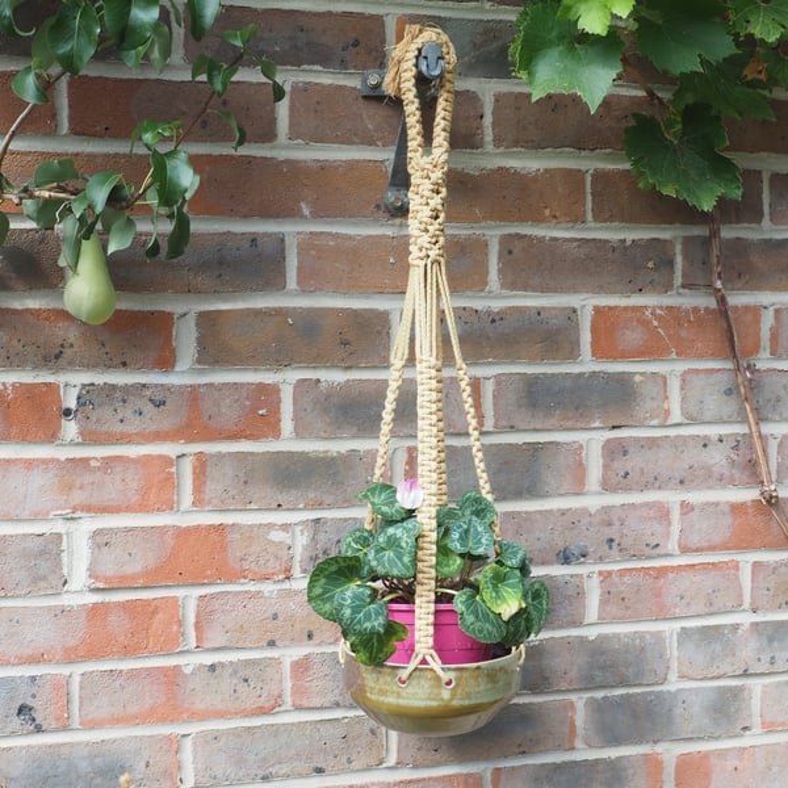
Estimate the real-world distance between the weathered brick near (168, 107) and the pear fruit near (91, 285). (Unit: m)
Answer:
0.22
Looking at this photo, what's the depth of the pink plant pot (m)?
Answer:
1.38
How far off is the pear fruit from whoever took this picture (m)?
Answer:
1.42
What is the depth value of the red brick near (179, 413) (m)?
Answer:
1.53
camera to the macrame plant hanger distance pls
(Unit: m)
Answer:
1.41
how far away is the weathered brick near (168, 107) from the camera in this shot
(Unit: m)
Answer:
1.50
